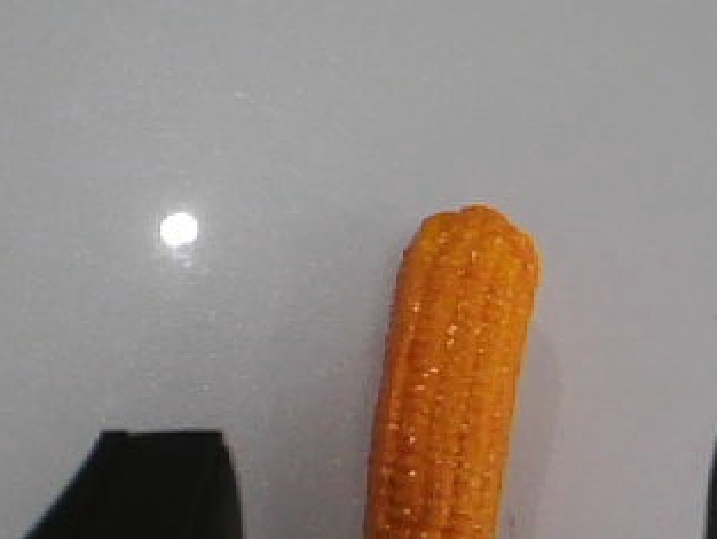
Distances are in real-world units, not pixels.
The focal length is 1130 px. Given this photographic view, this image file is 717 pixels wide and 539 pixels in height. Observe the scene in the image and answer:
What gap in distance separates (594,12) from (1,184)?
0.24m

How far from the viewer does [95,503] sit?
10.3cm

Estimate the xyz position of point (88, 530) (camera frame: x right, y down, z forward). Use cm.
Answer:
(-2.3, 2.2, 9.9)

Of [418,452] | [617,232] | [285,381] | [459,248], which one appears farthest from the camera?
[617,232]

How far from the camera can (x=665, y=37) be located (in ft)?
1.49

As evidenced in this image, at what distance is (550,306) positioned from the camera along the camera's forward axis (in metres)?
0.40

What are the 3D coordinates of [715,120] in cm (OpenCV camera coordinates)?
(14.1, -5.8, 43.3)

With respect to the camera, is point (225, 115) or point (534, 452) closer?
point (534, 452)

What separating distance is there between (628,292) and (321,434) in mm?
119

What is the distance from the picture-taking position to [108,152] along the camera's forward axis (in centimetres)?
42.9

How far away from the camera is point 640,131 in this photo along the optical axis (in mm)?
430

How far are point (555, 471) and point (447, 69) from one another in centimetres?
16.9

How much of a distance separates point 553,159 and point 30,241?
193 mm

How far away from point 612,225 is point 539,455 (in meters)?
0.09

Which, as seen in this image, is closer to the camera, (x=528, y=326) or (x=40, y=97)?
(x=528, y=326)

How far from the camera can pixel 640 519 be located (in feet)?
1.17

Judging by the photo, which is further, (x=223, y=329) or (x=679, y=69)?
(x=679, y=69)

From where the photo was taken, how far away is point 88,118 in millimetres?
438

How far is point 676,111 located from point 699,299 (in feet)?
0.27

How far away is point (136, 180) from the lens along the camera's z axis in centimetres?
42.3

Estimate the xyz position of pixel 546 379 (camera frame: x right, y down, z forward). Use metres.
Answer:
(0.064, 0.037, 0.381)

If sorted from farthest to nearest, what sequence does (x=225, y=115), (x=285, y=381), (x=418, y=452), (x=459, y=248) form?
(x=225, y=115), (x=285, y=381), (x=459, y=248), (x=418, y=452)

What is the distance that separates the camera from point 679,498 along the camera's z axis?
1.183 ft
